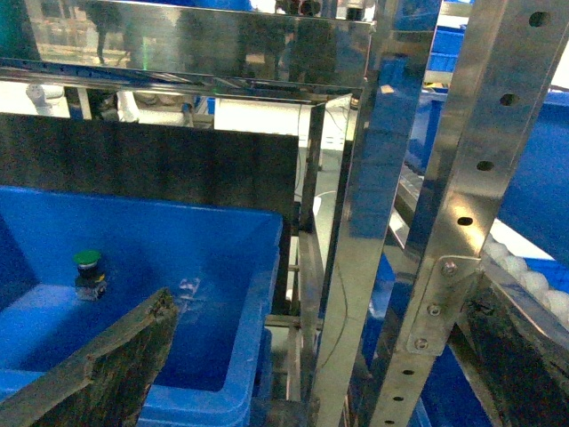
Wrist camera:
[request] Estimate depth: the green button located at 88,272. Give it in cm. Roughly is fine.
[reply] 54
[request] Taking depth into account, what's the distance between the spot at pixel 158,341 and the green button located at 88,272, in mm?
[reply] 529
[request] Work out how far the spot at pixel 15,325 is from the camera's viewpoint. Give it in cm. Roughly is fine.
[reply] 50
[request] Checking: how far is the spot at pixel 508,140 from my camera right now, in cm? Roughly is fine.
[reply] 26
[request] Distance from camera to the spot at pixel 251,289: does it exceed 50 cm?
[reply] No
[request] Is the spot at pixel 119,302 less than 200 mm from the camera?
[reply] No
